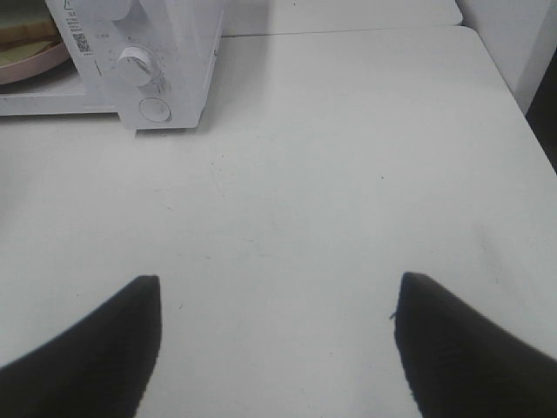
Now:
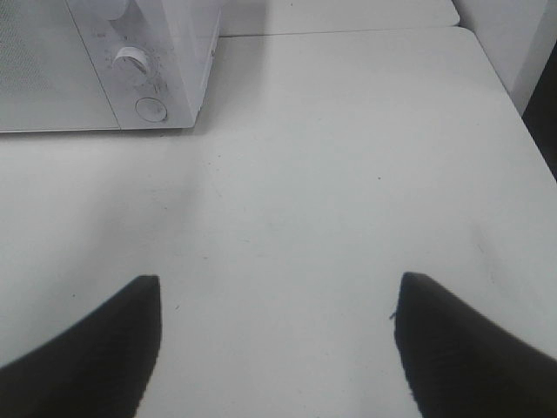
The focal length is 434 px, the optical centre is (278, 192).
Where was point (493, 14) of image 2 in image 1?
[496, 13]
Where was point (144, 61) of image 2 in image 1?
[147, 61]
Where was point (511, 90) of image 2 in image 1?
[514, 89]
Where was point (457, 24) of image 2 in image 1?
[460, 23]
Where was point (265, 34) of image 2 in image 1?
[268, 34]
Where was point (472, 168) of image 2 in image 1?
[475, 167]
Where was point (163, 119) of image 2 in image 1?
[166, 119]
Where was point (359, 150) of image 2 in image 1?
[361, 149]
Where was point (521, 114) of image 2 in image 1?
[525, 114]
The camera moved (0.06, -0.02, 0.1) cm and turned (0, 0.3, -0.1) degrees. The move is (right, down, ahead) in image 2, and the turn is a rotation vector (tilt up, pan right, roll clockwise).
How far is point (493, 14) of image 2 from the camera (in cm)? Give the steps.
Same point in image 1: (496, 13)
Lens distortion: small
Corrected for the turn = (496, 13) rotated by (0, -0.3, 0.1) degrees = (493, 14)
Disparity in x = 493 - 493 = 0 px, too small to triangulate
Depth ≈ 61.2 cm
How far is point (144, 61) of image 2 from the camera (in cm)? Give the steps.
Same point in image 1: (147, 61)
Lens distortion: small
Corrected for the turn = (147, 61) rotated by (0, -0.3, 0.1) degrees = (145, 61)
Disparity in x = 145 - 144 = 1 px, too small to triangulate
Depth ≈ 45.4 cm
